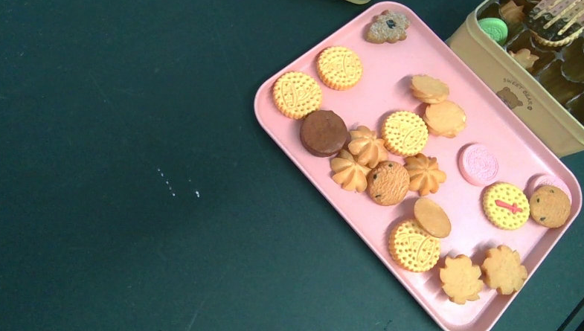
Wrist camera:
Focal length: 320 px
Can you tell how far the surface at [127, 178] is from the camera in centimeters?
The depth is 28.9 cm.

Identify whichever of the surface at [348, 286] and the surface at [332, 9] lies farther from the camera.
The surface at [332, 9] is more distant.

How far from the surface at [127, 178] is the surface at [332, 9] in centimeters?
27.6 cm or so.

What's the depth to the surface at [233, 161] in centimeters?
I'd estimate 30.3 cm.

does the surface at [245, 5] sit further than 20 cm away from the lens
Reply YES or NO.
YES.

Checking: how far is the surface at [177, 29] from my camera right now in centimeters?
It's roughly 33.4 cm from the lens.

